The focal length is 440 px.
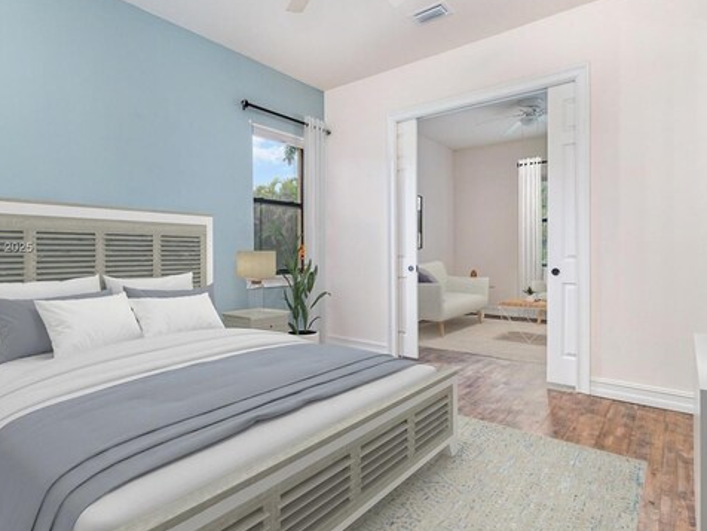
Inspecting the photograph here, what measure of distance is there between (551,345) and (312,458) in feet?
9.28

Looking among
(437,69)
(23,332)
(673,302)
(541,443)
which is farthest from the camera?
(437,69)

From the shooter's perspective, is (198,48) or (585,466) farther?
(198,48)

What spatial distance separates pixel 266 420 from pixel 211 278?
99.4 inches

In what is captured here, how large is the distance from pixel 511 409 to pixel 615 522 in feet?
4.27

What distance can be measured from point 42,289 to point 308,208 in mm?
2798

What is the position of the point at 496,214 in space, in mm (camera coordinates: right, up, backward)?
(2475, 895, -7951)

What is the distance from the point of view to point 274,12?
3.40m

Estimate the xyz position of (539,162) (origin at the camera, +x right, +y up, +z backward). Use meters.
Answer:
(2.99, 1.67, -7.39)

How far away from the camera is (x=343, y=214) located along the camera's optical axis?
506cm

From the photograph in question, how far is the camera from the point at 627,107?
3373 millimetres

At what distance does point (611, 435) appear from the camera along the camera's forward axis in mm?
2848

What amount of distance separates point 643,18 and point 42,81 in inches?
166

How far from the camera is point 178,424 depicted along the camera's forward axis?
4.83 ft

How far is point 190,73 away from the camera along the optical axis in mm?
3657

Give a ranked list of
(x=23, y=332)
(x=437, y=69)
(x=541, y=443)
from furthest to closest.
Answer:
(x=437, y=69)
(x=541, y=443)
(x=23, y=332)

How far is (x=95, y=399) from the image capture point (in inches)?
63.3

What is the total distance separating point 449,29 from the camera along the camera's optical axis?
3765 millimetres

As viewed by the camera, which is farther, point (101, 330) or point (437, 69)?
point (437, 69)

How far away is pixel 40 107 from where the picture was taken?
108 inches

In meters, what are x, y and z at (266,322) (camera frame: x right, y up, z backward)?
(-0.76, -0.49, -3.81)

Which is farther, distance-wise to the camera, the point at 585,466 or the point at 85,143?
the point at 85,143

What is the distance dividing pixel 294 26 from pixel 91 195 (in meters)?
2.14
